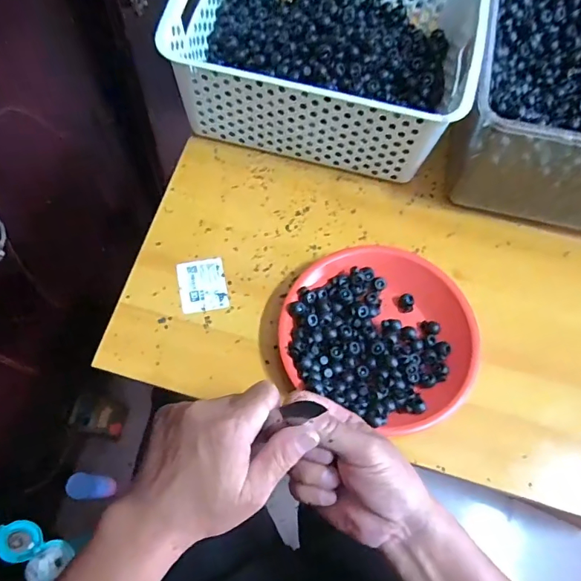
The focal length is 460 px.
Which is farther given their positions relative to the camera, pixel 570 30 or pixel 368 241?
pixel 570 30

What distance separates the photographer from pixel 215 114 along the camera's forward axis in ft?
1.751

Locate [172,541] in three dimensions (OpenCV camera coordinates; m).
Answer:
(-0.076, 0.163, 0.271)

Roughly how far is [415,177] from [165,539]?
0.475 m

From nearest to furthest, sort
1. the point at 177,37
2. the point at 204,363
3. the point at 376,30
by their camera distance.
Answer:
the point at 204,363
the point at 177,37
the point at 376,30

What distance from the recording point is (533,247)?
546mm

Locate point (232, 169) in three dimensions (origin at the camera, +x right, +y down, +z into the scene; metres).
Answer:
(-0.070, -0.137, 0.561)

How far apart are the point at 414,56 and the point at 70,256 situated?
0.523 metres

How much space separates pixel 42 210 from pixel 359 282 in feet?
1.454

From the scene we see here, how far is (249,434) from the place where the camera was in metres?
0.287

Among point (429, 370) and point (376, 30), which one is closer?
point (429, 370)

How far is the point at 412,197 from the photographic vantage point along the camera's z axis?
56.5cm

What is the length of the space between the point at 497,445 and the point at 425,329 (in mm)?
138

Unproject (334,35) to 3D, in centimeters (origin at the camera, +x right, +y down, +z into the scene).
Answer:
(4.5, -26.9, 54.9)

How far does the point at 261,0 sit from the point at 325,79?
0.147 m

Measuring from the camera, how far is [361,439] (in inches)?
11.79

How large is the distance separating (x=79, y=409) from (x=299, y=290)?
1.752ft

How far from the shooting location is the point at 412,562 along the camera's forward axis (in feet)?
0.988

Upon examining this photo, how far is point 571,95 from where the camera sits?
0.577 m

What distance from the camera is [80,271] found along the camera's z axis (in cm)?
69.6

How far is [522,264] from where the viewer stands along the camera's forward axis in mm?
545

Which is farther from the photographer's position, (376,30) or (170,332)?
(376,30)

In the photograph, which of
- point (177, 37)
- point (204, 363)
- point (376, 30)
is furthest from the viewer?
point (376, 30)
